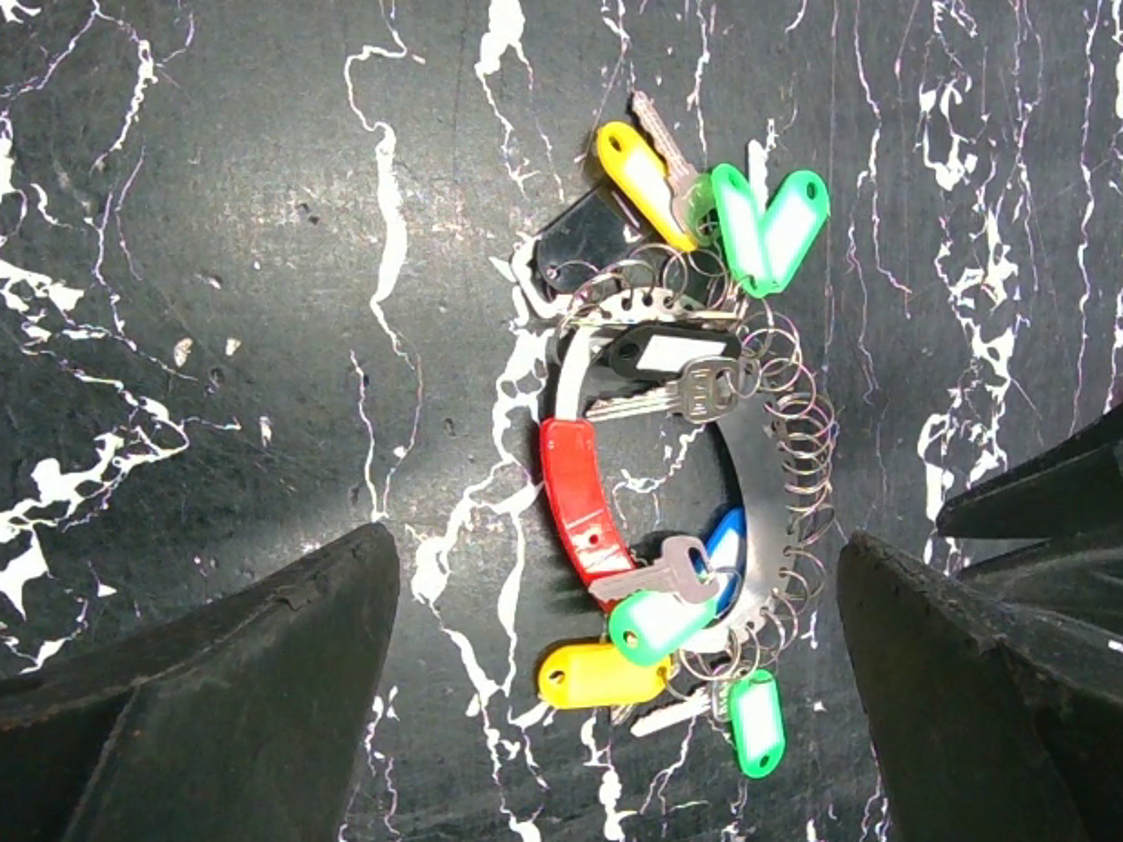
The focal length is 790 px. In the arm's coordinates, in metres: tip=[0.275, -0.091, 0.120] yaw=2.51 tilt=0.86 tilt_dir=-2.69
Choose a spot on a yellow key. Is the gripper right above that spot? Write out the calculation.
Yellow key: at (591, 677)
Where the gripper would land: (455, 458)
Gap right in the image ≈ 0.042 m
Gap up in the image ≈ -0.077 m
Image right, in the arm's axes = (cos(yaw), sin(yaw)) = (cos(2.51), sin(2.51)) = (-0.807, 0.590)
Image up, in the arm's axes = (-sin(yaw), cos(yaw)) = (-0.590, -0.807)
Move = gap right · image right + gap up · image up = 0.042 · (-0.807, 0.590) + (-0.077) · (-0.590, -0.807) = (0.012, 0.087) m
Goal = tip + move = (0.275, -0.091) + (0.012, 0.087) = (0.287, -0.004) m
Length of the move = √(0.012² + 0.087²) = 0.088 m
Lined up (within 0.02 m)? 0.088 ≥ 0.02, so no
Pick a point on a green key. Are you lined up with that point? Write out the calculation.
Green key: at (751, 695)
Where the gripper would land: (455, 458)
Gap right in the image ≈ 0.111 m
Gap up in the image ≈ -0.100 m
Image right, in the arm's axes = (cos(yaw), sin(yaw)) = (cos(2.51), sin(2.51)) = (-0.807, 0.590)
Image up, in the arm's axes = (-sin(yaw), cos(yaw)) = (-0.590, -0.807)
Move = gap right · image right + gap up · image up = 0.111 · (-0.807, 0.590) + (-0.100) · (-0.590, -0.807) = (-0.031, 0.146) m
Goal = tip + move = (0.275, -0.091) + (-0.031, 0.146) = (0.244, 0.055) m
Length of the move = √((-0.031)² + 0.146²) = 0.149 m
Lined up (within 0.02 m)? 0.149 ≥ 0.02, so no
